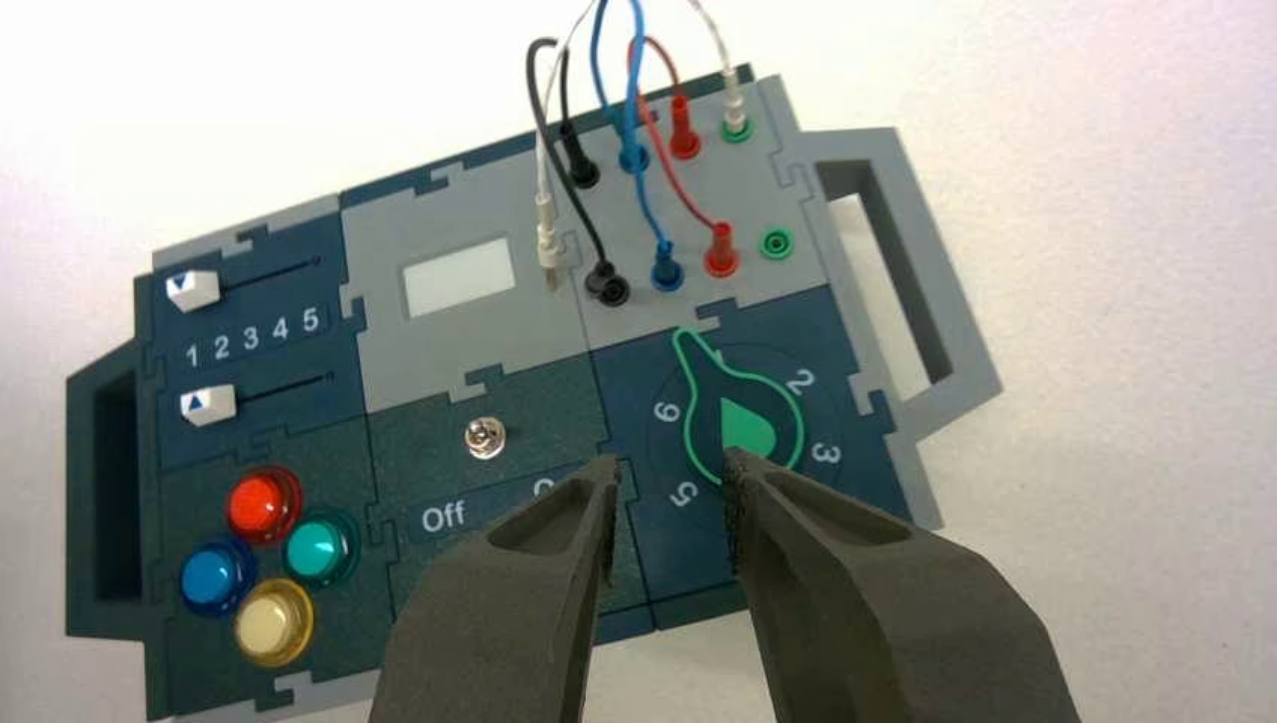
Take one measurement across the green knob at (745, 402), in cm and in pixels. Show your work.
Real size ≈ 3.8 cm
Opposite edges: (686, 409), (794, 397)
Size in pixels = √((794 − 686)² + (409 − 397)²) = 109 px
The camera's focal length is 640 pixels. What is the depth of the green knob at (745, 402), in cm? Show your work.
Depth = focal length × real size ÷ size in pixels = 640 × 3.8 ÷ 109 = 22.3 cm
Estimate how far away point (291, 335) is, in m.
0.284
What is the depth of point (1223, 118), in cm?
28.7
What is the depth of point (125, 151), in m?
0.421
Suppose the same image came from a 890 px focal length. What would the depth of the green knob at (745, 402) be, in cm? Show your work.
Depth = focal length × real size ÷ size in pixels = 890 × 3.8 ÷ 109 = 31.0 cm
